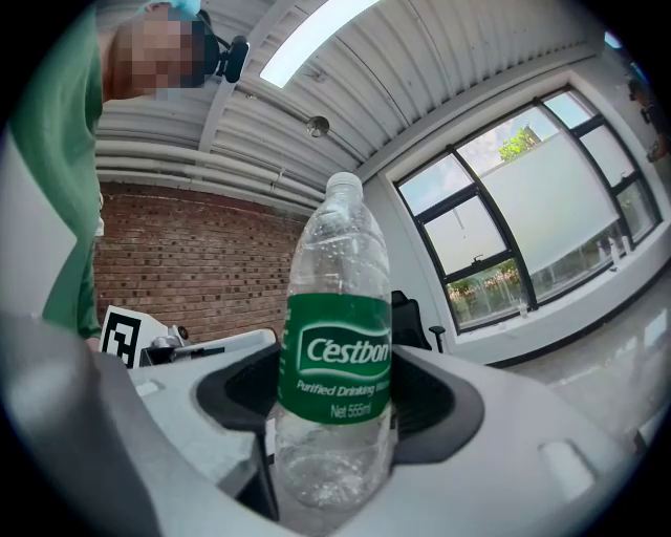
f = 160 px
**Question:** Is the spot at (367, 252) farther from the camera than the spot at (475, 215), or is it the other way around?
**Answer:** The spot at (475, 215)

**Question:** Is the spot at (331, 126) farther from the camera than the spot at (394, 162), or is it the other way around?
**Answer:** The spot at (394, 162)

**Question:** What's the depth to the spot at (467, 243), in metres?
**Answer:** 1.50 m

